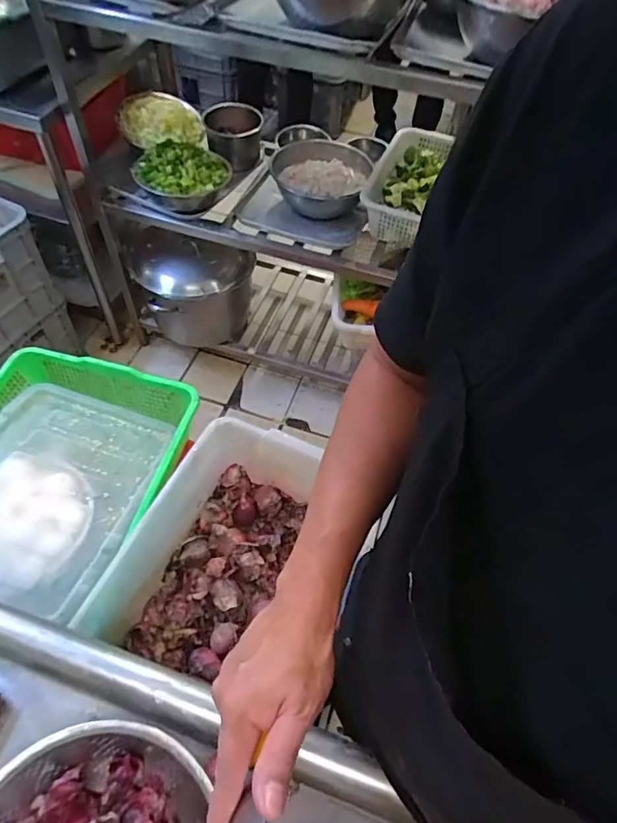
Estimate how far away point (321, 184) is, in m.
1.37
